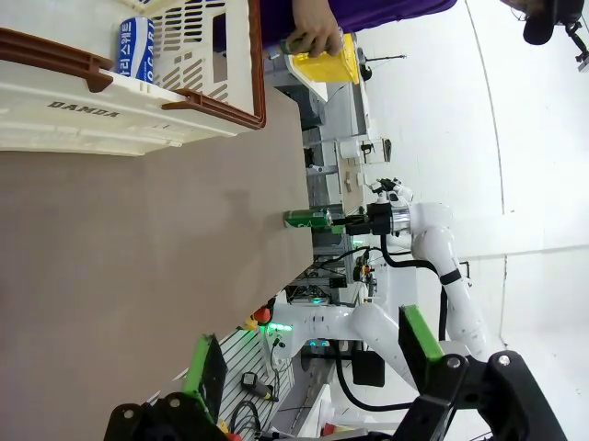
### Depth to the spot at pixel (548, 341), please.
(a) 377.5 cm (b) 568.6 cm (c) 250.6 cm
a

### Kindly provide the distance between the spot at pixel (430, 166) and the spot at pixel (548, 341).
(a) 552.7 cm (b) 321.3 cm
b

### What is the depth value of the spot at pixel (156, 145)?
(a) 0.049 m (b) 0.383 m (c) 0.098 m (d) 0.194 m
b

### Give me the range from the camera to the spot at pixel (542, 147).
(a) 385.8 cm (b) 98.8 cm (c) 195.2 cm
a

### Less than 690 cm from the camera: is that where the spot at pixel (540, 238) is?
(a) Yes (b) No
a

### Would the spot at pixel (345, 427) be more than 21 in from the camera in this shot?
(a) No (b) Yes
b

